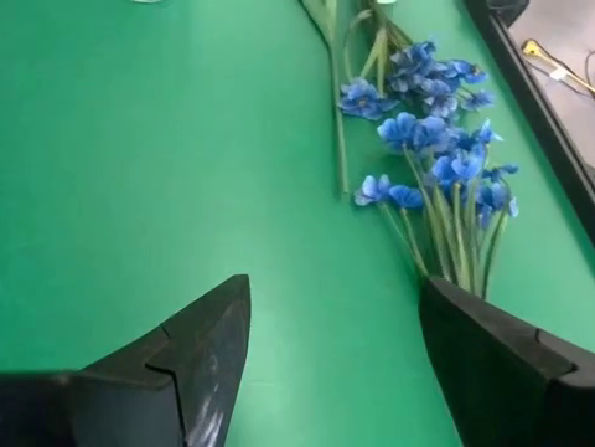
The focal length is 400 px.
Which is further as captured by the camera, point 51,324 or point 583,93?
point 583,93

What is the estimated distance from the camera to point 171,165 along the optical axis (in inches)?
10.99

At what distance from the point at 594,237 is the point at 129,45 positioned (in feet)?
1.433

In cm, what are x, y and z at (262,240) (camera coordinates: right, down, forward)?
(-2.4, 1.1, 27.3)

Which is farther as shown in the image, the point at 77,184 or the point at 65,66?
the point at 65,66

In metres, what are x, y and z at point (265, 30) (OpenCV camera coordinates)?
(-0.029, -0.179, 0.371)

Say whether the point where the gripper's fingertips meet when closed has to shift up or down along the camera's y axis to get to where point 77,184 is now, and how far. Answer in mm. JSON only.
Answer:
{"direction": "up", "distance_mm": 44}

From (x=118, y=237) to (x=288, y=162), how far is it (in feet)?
0.439

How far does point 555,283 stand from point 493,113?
18.3 cm

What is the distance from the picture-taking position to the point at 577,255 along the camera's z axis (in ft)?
1.152

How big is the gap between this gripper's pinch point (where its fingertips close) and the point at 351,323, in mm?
163

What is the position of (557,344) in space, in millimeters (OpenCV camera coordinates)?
(44, 20, 67)

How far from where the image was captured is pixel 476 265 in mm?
292

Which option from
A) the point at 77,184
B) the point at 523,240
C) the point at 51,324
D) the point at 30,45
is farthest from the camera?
the point at 523,240

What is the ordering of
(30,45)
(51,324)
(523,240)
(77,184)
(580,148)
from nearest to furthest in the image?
(51,324)
(77,184)
(30,45)
(523,240)
(580,148)

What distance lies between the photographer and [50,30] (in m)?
0.303

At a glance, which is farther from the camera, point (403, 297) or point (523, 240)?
point (523, 240)

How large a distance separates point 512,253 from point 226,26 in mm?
318

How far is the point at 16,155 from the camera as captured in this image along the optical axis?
252 millimetres

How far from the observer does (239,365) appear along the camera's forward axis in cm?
9.2

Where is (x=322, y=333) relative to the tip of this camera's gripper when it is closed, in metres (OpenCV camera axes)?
(0.005, 0.051, 0.146)

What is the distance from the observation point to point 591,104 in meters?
2.107

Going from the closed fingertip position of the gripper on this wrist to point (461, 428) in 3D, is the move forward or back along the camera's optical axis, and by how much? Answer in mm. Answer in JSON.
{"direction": "back", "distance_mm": 27}

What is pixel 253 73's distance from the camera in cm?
34.1

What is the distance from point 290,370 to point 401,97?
0.846 ft

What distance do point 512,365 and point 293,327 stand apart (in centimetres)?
19.5

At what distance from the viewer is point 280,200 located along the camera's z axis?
0.956 feet
